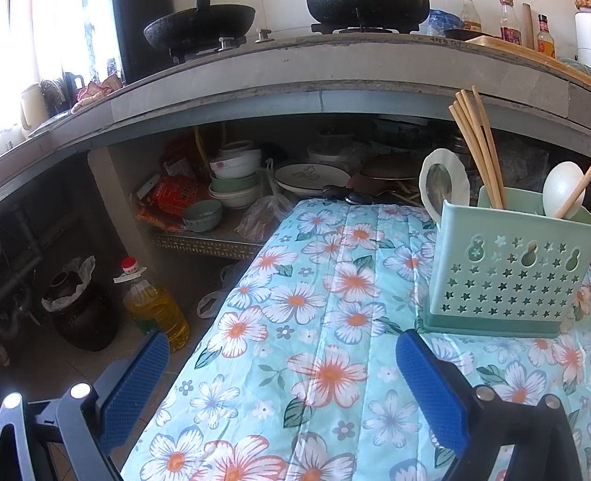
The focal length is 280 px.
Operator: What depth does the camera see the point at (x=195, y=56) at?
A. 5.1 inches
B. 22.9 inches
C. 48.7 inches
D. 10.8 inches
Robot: B
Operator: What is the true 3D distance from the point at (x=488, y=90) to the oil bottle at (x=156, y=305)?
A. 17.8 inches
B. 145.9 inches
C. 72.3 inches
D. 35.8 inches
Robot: D
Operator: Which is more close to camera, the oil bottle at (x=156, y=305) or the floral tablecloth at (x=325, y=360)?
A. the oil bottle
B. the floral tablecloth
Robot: B
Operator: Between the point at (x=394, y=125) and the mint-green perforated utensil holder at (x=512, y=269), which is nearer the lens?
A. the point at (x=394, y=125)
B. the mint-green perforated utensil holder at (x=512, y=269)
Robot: B
